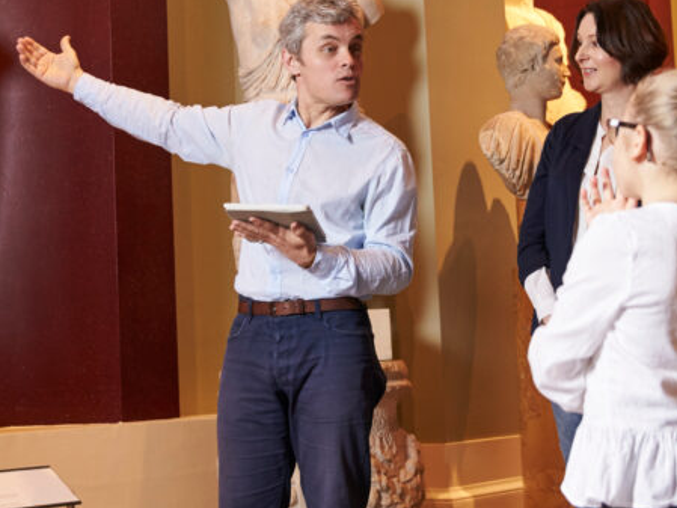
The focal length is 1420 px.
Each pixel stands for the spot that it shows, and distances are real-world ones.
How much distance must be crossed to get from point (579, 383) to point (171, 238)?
296 centimetres

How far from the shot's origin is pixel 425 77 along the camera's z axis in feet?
16.2

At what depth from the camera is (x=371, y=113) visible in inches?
199

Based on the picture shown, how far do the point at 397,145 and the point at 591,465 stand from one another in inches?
63.2

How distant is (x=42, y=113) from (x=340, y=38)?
1.77 meters

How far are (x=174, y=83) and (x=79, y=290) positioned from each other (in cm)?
82

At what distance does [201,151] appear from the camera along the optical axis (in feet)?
12.3

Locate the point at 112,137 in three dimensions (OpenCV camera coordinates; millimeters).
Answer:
(-759, -391, 4784)

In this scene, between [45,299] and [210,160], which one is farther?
[45,299]

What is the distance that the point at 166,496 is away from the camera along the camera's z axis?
182 inches

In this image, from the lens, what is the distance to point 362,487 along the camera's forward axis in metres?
3.45

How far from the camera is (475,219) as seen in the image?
16.7ft

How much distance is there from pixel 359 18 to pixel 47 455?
5.50 feet

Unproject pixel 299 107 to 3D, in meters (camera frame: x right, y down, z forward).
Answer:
(-0.10, -0.38, 3.64)

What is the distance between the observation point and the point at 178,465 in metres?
4.68

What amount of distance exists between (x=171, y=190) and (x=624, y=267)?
307 cm

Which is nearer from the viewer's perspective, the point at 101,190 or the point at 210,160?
the point at 210,160

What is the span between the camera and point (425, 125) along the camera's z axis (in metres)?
4.94

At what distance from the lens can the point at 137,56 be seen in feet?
16.1

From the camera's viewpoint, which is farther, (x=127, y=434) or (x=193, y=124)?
(x=127, y=434)

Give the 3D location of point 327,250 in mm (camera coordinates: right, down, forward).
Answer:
(-24, -8, 3328)
